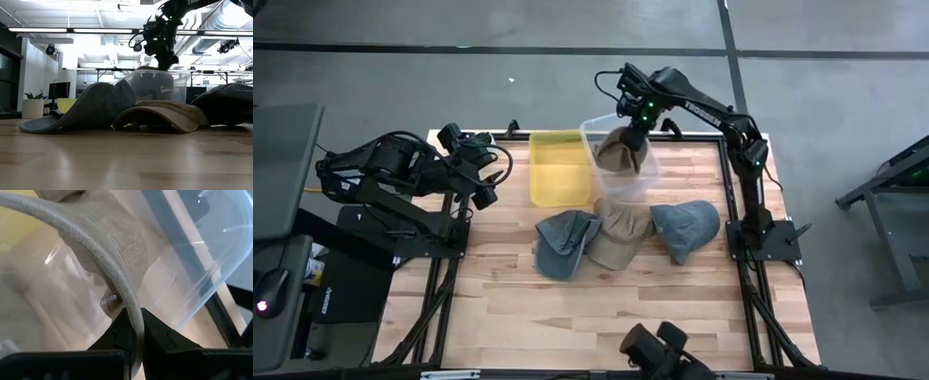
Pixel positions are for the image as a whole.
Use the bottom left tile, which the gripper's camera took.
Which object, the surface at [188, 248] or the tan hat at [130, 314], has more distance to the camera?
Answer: The surface at [188, 248]
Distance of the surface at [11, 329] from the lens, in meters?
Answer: Around 0.263 meters
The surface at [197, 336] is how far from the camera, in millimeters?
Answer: Around 288 millimeters
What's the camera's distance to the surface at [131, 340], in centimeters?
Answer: Around 6.6 centimeters
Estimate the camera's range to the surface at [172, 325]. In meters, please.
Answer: Around 0.285 meters
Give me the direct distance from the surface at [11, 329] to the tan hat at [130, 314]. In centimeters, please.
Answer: Around 26.5 centimeters
